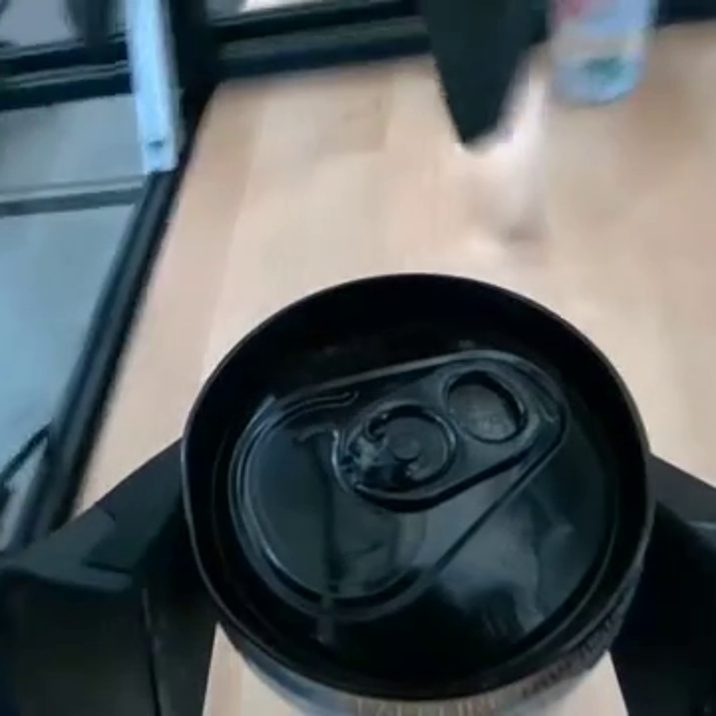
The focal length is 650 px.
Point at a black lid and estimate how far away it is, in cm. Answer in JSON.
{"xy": [420, 488], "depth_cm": 7.4}
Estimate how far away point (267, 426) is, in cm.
8.4
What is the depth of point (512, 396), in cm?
8.1
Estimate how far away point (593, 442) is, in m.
0.08
